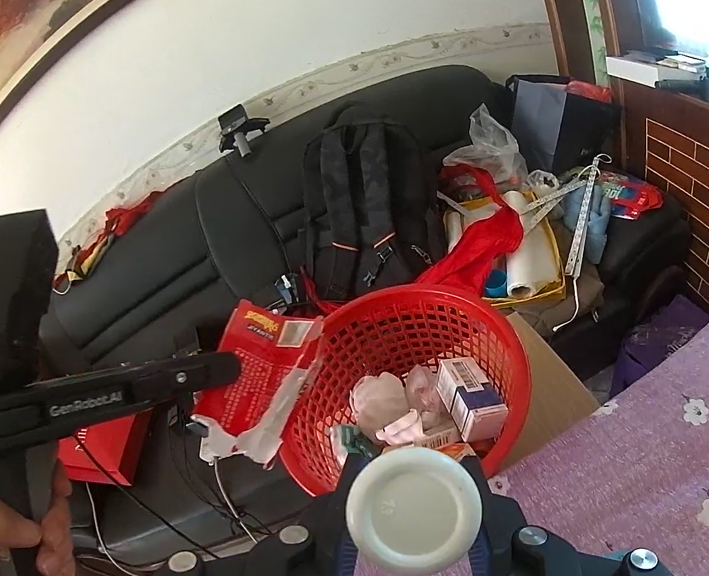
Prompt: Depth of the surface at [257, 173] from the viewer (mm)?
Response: 1031

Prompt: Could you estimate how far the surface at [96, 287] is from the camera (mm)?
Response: 1020

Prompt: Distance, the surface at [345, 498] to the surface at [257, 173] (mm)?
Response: 1062

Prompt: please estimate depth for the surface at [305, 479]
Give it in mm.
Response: 244

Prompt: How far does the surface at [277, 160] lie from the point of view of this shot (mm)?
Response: 1032

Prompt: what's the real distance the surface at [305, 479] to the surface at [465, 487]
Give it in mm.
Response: 208

